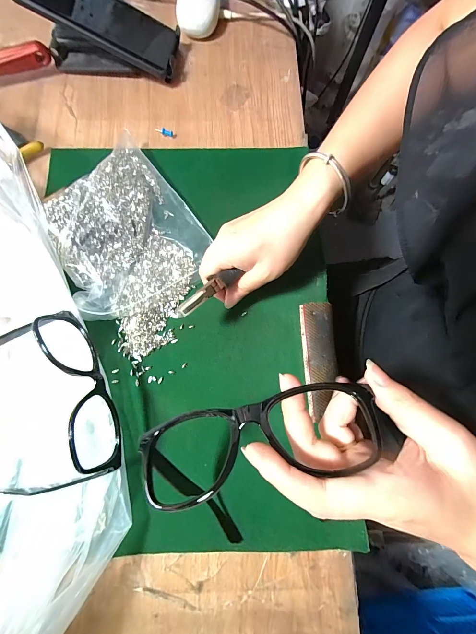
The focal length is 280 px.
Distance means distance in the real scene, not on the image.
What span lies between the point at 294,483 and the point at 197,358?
173 mm

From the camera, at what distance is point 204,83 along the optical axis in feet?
1.213

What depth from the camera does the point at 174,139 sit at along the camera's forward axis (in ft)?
1.132

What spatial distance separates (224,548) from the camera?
243mm

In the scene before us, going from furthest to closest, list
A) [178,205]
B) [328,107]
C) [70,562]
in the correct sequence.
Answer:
1. [328,107]
2. [178,205]
3. [70,562]

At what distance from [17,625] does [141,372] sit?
0.187 metres

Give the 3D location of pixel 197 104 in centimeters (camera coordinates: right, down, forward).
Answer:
(-5.2, -27.4, 36.0)

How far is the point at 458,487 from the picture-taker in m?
0.129

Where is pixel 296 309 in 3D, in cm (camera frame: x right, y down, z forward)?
(6.2, -0.8, 29.6)

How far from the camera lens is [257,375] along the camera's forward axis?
283 mm

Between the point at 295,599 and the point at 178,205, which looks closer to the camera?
the point at 295,599

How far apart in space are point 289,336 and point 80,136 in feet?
1.164

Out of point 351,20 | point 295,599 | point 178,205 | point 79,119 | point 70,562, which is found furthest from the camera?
point 351,20

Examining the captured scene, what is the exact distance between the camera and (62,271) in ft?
0.875

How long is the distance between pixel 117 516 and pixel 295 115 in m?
0.476

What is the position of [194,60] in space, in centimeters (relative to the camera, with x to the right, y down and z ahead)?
(-5.9, -34.7, 37.6)

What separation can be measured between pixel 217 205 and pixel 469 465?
31.0 cm

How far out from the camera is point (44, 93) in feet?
1.166

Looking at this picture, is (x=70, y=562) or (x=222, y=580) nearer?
(x=70, y=562)

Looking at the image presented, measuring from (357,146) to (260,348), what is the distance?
206 millimetres

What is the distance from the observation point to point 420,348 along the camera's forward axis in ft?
0.971

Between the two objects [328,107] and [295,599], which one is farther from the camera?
[328,107]

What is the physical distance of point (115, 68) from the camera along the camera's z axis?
356mm
